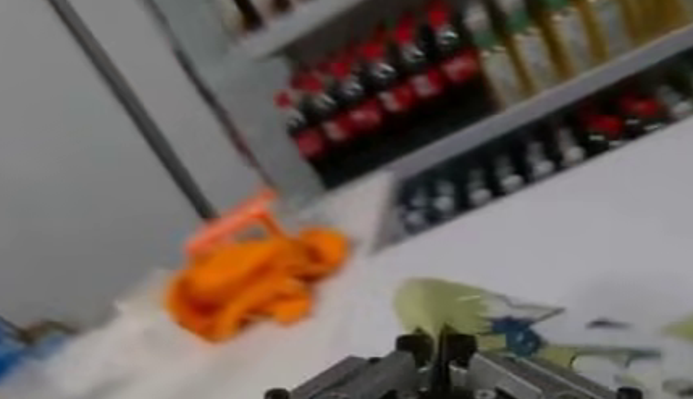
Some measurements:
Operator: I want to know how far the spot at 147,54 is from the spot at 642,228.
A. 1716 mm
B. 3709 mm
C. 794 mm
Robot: A. 1716 mm
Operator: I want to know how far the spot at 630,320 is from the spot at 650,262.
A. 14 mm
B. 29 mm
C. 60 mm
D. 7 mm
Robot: C. 60 mm
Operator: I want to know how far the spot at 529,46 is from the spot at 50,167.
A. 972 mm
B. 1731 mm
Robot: B. 1731 mm
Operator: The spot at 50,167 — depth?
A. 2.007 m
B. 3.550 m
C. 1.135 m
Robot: A. 2.007 m
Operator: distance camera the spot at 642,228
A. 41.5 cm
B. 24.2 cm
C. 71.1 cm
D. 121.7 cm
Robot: A. 41.5 cm
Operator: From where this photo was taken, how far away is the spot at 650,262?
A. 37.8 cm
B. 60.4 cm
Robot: A. 37.8 cm
